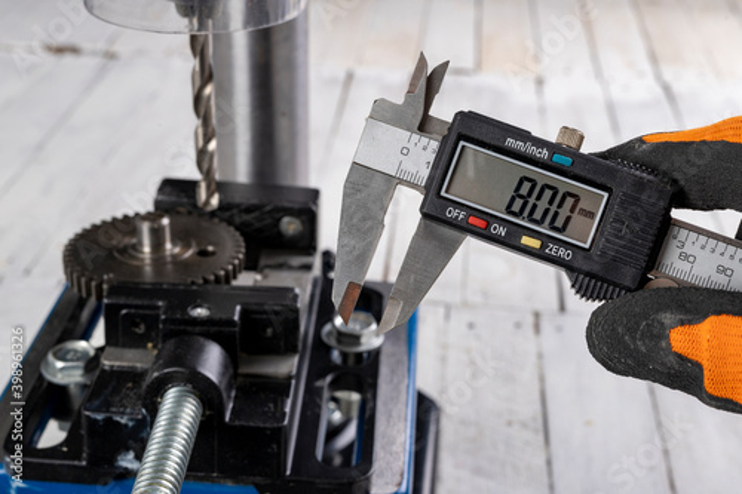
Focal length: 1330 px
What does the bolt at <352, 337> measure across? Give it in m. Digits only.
0.018

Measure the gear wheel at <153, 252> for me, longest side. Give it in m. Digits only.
0.065

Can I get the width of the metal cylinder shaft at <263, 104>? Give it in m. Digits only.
0.038

